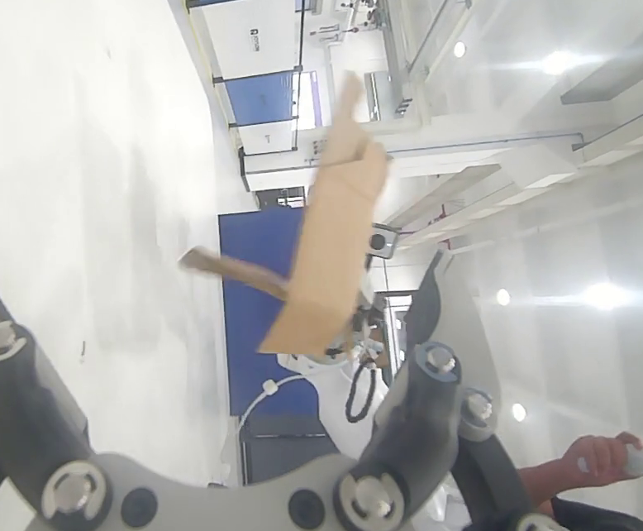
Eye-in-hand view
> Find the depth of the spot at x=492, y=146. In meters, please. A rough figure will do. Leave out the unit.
5.5
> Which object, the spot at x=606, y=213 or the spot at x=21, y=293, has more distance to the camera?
spot at x=606, y=213
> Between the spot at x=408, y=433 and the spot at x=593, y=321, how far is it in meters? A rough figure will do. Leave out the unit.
6.3
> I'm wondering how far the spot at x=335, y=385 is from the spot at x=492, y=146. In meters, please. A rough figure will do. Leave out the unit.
5.7
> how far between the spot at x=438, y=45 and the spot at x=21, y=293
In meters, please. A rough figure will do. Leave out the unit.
6.4
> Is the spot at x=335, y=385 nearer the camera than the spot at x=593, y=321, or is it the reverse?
spot at x=335, y=385
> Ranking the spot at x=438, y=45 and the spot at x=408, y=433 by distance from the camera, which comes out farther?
spot at x=438, y=45
